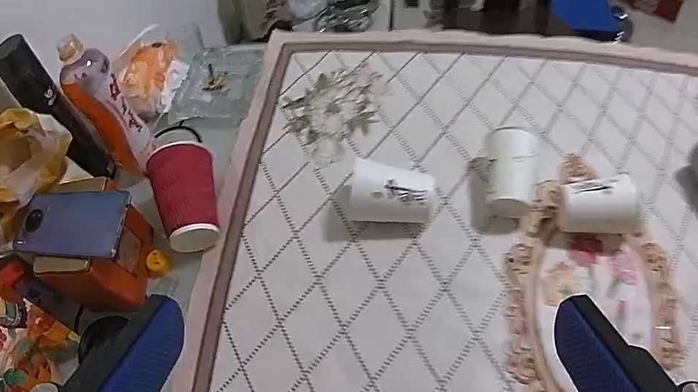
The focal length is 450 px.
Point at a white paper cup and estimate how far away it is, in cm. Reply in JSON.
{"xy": [381, 193], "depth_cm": 47.5}
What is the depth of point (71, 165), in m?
0.498
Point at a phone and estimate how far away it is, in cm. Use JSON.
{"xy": [58, 223], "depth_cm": 39.9}
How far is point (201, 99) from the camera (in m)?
0.649
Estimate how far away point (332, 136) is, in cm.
60.2
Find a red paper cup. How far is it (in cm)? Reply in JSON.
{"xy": [180, 176], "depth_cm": 49.3}
